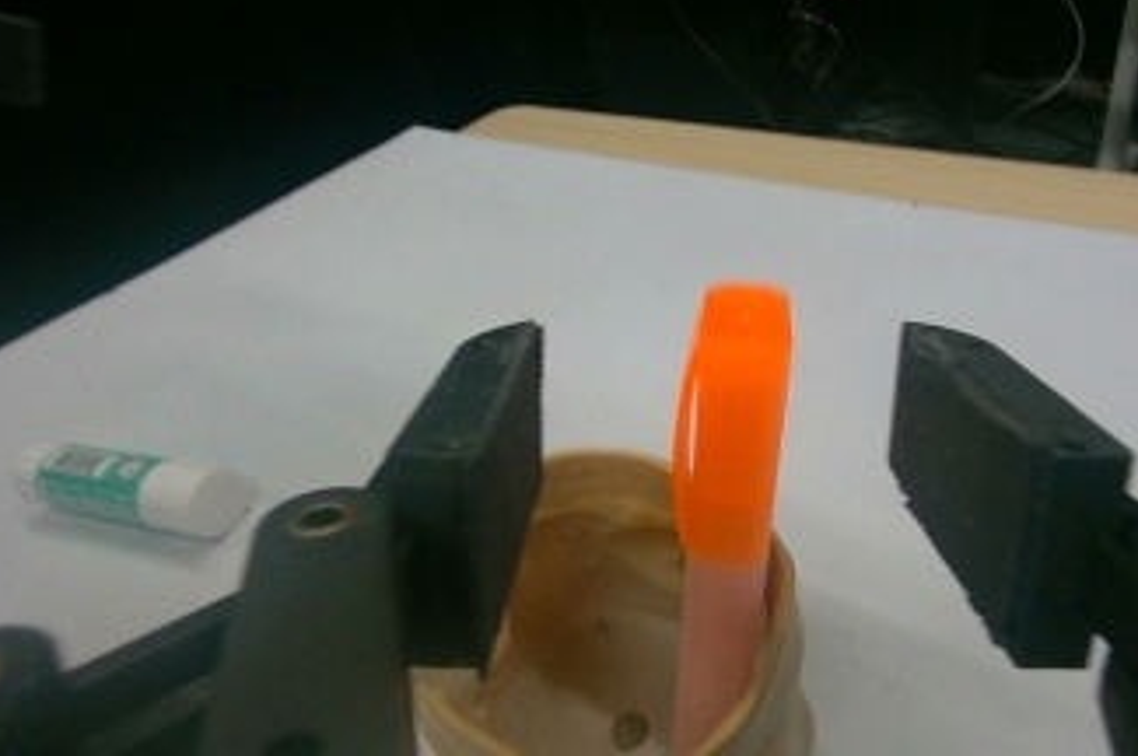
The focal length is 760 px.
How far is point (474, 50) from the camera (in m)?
1.515
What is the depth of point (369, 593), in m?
0.061
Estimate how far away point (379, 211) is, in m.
0.477
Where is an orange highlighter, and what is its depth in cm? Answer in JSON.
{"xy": [737, 383], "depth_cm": 11.1}
